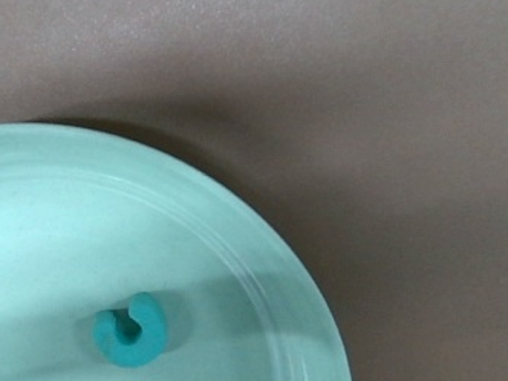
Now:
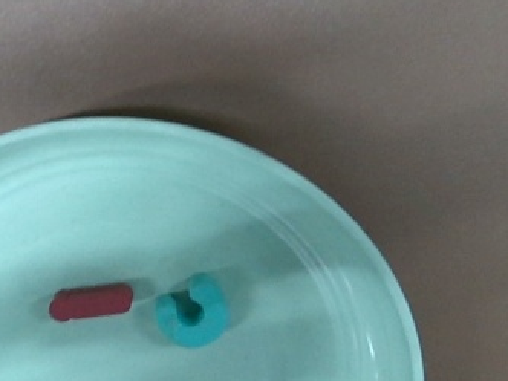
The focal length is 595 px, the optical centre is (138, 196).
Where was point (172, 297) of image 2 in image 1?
[111, 314]
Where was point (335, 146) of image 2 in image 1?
[286, 178]
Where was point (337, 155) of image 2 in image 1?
[287, 187]
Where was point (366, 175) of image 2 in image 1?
[314, 209]
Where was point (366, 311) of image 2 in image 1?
[303, 345]
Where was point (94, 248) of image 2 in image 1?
[39, 257]
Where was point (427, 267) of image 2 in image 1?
[369, 307]
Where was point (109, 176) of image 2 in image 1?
[60, 186]
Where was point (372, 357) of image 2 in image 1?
out of view
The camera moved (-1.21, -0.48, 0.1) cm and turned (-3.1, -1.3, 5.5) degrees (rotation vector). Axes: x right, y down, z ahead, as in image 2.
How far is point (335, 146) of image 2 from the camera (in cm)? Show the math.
In image 1: (286, 178)
Lens distortion: small
Without the rotation = (286, 178) rotated by (3.1, 1.3, -5.5) degrees = (297, 131)
Shift in x = 297 − 335 = -38 px
Pixels from centre = 297 − 138 = 159 px
Depth = (focal length × move right − pixels from centre × move ahead) / shift = (595 × (-1.21) − 159 × 0.1) / (-38) = (-719.95 − 15.9) / (-38) = -735.85 / (-38) = 19.4 cm
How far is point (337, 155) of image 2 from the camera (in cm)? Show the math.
In image 1: (287, 187)
Lens distortion: small
Without the rotation = (287, 187) rotated by (3.1, 1.3, -5.5) degrees = (299, 140)
Shift in x = 299 − 337 = -38 px
Pixels from centre = 299 − 138 = 161 px
Depth = (focal length × move right − pixels from centre × move ahead) / shift = (595 × (-1.21) − 161 × 0.1) / (-38) = (-719.95 − 16.1) / (-38) = -736.05 / (-38) = 19.4 cm
